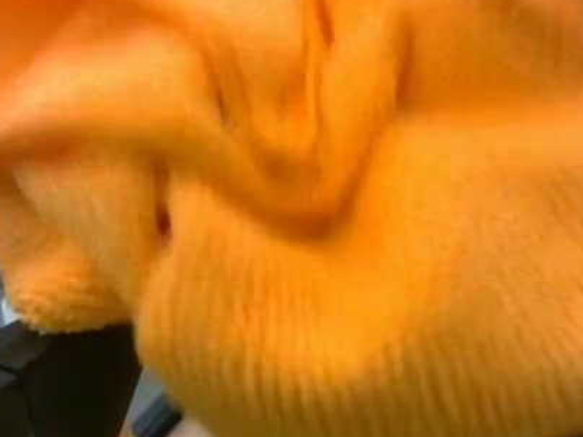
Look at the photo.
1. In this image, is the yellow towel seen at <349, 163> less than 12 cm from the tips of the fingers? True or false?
True.
